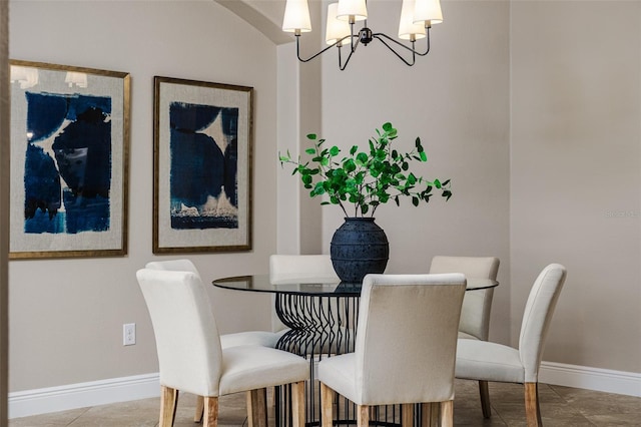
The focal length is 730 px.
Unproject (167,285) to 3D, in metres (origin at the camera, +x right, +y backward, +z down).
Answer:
(-0.57, -2.73, 0.27)

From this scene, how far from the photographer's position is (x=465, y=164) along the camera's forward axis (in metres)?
4.98

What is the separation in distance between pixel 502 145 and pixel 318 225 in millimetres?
1420

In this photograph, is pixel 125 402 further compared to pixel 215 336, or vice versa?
pixel 125 402

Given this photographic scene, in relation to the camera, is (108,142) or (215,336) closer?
(215,336)

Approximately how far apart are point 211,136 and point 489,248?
2031 mm

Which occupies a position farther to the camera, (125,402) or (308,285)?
(125,402)

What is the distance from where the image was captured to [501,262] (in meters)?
5.00

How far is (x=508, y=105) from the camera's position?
506cm

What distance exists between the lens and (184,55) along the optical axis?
14.3 ft

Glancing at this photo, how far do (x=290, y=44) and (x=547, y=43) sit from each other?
1704mm

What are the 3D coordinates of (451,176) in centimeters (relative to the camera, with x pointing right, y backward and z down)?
(89, -495, -25)

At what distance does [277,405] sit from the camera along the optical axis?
3312 millimetres

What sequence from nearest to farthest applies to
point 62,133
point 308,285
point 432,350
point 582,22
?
point 432,350
point 308,285
point 62,133
point 582,22

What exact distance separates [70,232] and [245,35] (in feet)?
5.43

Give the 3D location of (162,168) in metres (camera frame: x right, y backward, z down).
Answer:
(-0.92, -4.26, -0.26)

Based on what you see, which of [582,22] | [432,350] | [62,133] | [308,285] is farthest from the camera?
[582,22]

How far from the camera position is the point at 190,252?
172 inches

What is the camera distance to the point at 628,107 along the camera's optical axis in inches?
175

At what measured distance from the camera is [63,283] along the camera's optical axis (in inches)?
155

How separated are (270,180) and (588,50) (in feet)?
7.17

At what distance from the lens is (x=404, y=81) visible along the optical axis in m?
4.83

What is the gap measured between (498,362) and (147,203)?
2.18m
